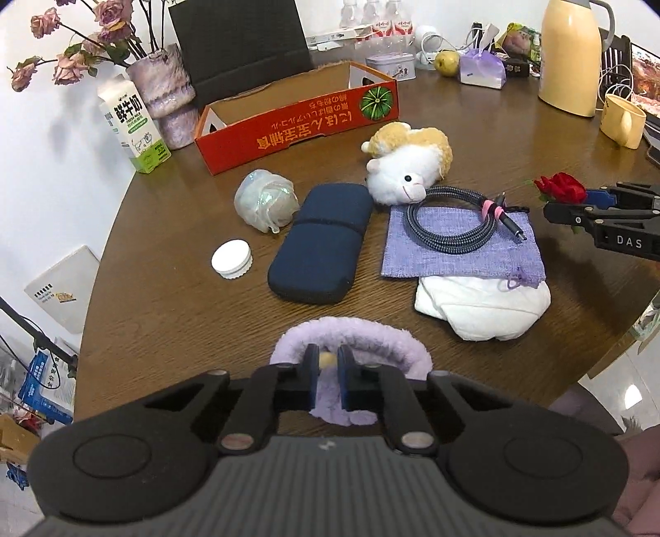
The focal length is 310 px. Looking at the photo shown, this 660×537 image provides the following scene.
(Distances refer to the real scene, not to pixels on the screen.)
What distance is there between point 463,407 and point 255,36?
701mm

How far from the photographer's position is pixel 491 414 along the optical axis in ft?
0.211

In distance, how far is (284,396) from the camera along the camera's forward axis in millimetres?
93

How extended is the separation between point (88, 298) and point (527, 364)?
128.4cm

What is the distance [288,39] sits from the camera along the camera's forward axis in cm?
50.9

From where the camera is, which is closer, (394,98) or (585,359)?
(585,359)

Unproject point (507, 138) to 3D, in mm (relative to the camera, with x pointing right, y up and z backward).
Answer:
(277, 212, -383)

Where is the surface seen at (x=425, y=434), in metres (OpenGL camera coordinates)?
(0.022, -0.036, -0.062)

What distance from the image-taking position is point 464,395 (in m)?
0.084

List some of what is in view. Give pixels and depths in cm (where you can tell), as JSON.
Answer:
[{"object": "navy case", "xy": [322, 244], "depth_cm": 26.3}, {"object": "yellow jug", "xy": [571, 58]}, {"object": "purple pouch", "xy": [462, 256], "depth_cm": 24.7}, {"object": "purple fluffy band", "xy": [351, 331]}, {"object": "coiled cable", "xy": [454, 223]}, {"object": "white cloth", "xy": [483, 310], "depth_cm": 20.8}]

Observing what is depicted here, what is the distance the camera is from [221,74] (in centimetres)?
52.6

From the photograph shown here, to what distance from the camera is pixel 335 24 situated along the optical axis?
594 millimetres

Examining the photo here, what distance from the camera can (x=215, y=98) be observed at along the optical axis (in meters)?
0.561

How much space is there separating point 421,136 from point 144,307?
1.191 ft

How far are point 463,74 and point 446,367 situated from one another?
66.6 centimetres

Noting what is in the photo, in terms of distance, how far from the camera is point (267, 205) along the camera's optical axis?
291mm

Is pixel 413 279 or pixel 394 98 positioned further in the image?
pixel 394 98

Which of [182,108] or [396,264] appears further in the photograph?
[182,108]
